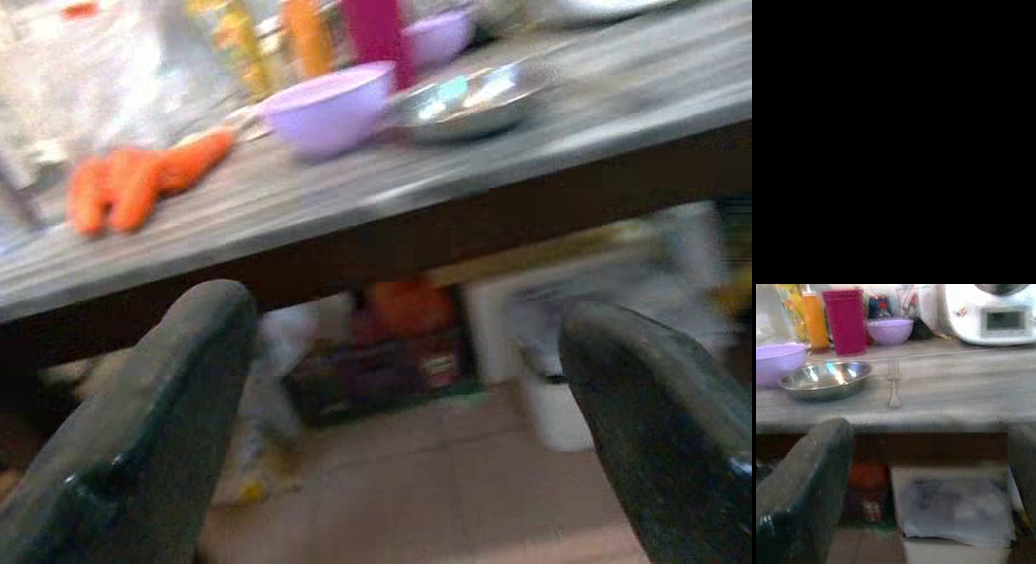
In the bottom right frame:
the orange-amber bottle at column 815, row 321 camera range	73 cm
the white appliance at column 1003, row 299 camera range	64 cm
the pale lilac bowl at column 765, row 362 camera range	46 cm
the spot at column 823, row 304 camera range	73 cm
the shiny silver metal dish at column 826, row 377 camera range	49 cm
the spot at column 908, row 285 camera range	84 cm
